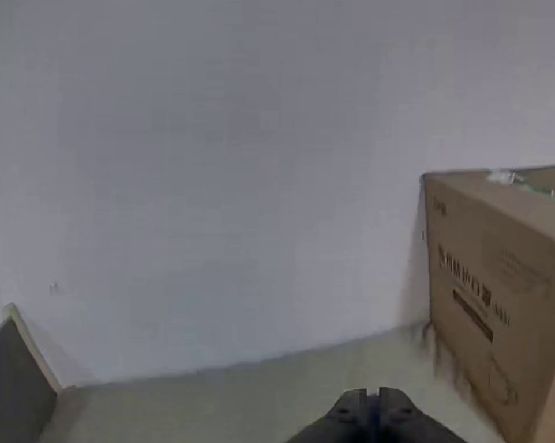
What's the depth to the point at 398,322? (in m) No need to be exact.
It's roughly 0.99 m from the lens.

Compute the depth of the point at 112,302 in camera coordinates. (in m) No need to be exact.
Close to 0.98 m.

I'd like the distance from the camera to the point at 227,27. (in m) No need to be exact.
I'd say 0.77 m.

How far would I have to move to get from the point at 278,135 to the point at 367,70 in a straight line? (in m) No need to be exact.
About 0.29 m.

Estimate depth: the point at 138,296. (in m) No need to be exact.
Estimated at 0.97 m.

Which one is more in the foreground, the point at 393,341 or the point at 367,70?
That would be the point at 367,70.

